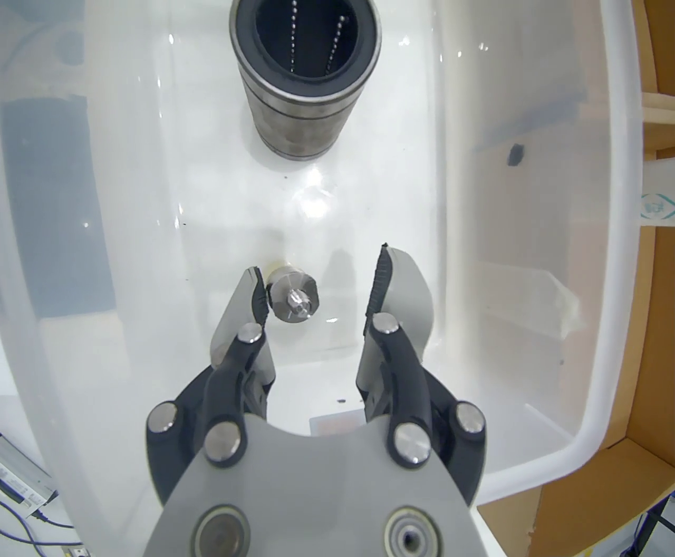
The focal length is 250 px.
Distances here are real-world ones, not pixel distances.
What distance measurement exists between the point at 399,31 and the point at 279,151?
0.363ft

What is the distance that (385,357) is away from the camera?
79 millimetres

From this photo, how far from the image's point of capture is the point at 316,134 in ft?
0.375

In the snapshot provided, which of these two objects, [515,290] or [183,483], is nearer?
[183,483]

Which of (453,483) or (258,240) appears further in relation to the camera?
(258,240)

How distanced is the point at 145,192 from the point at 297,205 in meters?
0.087

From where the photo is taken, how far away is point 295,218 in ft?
0.519

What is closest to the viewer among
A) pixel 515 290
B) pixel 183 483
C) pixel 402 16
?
pixel 183 483

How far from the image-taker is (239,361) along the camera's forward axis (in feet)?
0.255

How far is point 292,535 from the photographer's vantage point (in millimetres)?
43

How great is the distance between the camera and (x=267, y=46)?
0.099m

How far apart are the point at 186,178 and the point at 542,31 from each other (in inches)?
7.29

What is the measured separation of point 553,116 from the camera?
0.308 ft

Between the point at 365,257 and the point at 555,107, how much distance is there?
0.383 feet

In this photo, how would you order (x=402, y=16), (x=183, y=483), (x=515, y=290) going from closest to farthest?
(x=183, y=483) < (x=515, y=290) < (x=402, y=16)

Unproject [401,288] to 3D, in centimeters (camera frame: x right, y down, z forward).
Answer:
(2.9, 0.9, 10.0)

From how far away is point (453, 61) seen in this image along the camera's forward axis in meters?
0.148

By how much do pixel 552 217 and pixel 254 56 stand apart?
0.130 m

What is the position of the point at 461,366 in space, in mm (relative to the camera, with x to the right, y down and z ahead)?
(96, 72, 176)

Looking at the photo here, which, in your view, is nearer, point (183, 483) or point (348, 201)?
point (183, 483)

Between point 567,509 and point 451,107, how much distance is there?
35.8 centimetres

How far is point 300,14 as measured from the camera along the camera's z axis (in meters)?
0.092

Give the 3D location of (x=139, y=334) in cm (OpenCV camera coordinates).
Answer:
(-11.7, 4.2, 15.4)
